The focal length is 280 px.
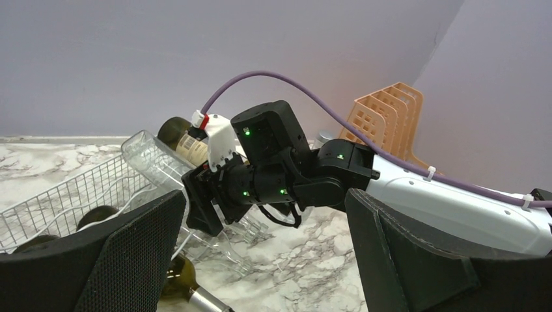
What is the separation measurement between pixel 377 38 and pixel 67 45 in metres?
0.767

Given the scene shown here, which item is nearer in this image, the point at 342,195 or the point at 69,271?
the point at 69,271

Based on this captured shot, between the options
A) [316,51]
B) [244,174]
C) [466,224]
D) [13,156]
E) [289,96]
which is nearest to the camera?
[466,224]

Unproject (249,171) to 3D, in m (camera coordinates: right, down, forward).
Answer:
(-0.036, 0.015, 0.356)

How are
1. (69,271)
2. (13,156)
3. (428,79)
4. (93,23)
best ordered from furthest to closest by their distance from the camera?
(428,79) > (13,156) > (93,23) > (69,271)

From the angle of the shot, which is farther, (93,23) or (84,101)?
(84,101)

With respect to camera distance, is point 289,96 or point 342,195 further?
point 289,96

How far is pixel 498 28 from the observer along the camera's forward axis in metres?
0.752

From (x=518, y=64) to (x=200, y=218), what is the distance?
85.8 cm

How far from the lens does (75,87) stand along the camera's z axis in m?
0.626

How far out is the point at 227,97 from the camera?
0.772 meters

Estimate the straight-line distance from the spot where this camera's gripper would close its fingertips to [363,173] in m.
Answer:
0.175

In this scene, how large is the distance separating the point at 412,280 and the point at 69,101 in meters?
0.782

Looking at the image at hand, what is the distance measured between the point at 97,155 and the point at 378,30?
806 mm

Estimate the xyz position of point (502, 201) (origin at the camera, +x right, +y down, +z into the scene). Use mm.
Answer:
(230, 44, 287)

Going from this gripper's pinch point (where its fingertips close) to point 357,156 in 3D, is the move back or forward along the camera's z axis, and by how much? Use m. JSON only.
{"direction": "forward", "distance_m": 0.169}

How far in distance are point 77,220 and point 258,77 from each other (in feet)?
1.724

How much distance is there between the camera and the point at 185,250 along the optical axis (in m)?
0.541

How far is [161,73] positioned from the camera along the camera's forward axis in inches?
26.32

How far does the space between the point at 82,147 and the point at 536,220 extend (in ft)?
2.705

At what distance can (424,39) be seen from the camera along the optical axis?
86.6cm

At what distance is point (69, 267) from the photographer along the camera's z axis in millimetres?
65

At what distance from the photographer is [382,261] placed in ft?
0.334

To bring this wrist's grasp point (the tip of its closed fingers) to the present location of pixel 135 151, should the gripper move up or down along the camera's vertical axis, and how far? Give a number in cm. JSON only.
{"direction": "up", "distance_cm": 3.2}

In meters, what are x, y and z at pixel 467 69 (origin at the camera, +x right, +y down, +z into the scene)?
(0.559, -0.268, 0.827)

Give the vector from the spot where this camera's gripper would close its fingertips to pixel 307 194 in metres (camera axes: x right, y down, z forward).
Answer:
(0.040, 0.020, 0.164)

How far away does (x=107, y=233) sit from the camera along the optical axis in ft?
0.279
